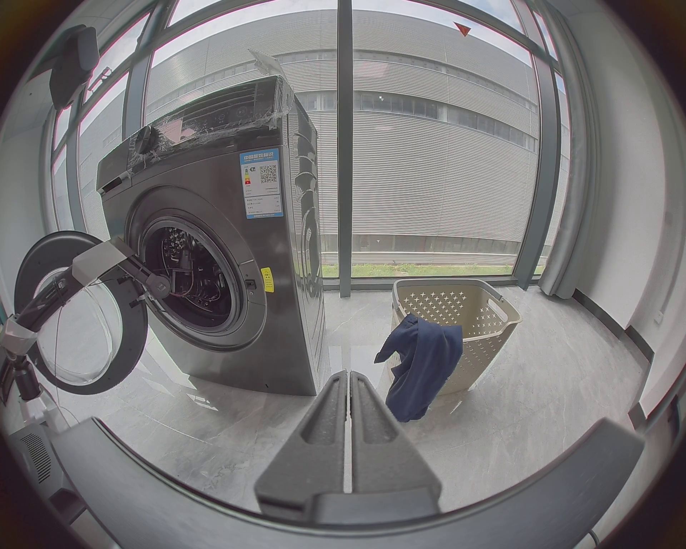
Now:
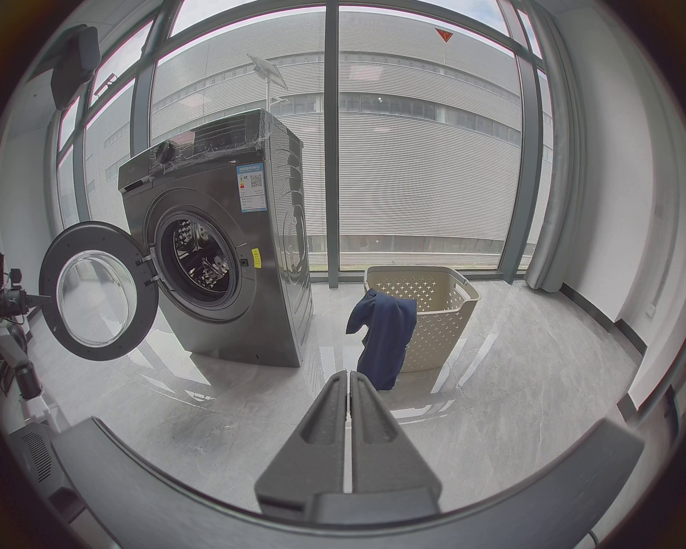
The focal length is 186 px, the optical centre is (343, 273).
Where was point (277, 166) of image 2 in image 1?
[295, 156]
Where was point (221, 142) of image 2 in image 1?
[219, 120]
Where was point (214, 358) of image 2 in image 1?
[216, 383]
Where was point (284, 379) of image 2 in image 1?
[298, 409]
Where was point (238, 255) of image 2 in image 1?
[242, 273]
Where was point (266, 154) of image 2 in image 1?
[282, 137]
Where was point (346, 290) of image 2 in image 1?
[359, 299]
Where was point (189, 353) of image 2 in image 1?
[187, 376]
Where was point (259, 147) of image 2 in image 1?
[274, 126]
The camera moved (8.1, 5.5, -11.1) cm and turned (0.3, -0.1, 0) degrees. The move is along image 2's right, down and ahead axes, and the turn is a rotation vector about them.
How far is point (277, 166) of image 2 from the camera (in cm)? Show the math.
Same point in image 1: (295, 156)
Lens distortion: too large to triangulate
Depth by eye: about 42.7 cm
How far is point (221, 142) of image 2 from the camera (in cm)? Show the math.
Same point in image 1: (219, 120)
Lens distortion: too large to triangulate
Depth by eye: about 32.6 cm
